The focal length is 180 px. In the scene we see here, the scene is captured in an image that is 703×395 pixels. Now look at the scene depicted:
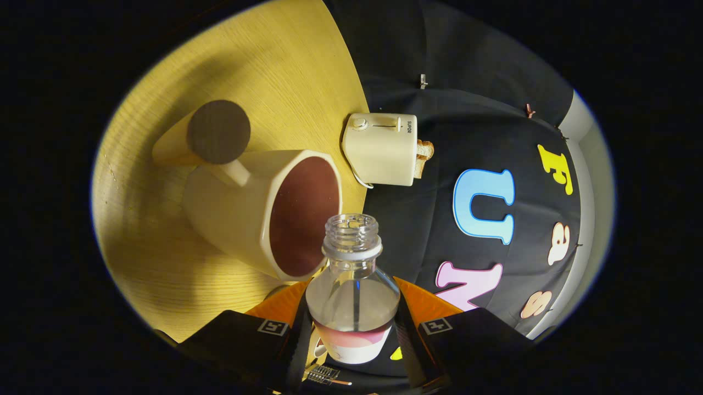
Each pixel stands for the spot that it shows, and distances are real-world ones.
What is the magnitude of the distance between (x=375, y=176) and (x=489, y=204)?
0.470 metres

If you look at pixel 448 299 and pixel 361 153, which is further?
pixel 448 299

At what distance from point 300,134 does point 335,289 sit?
23.2 cm

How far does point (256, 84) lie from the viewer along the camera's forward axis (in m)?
0.128

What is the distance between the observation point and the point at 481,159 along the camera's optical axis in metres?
0.609

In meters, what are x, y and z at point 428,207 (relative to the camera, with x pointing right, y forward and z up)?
(0.260, 0.606, -0.011)

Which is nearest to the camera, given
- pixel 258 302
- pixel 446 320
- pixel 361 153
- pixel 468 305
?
pixel 446 320

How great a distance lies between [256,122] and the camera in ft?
0.495

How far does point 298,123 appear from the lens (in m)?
0.222

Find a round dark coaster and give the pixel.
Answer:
[218,131]

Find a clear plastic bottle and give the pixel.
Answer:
(351, 285)

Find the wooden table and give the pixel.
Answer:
(165, 263)

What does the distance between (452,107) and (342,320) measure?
43.17 inches

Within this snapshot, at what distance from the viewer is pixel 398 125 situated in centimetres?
32.7

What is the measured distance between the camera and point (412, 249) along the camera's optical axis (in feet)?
1.895

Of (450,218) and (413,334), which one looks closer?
(413,334)

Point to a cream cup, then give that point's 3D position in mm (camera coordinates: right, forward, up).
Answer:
(258,211), at (-39, 64, -3)

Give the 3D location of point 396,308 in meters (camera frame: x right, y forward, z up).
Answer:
(0.025, 0.092, -0.073)

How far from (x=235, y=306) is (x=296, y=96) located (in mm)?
314

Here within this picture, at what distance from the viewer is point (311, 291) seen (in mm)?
102

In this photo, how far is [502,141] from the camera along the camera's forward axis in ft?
1.993

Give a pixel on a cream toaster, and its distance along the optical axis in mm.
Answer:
[381,148], 342 mm
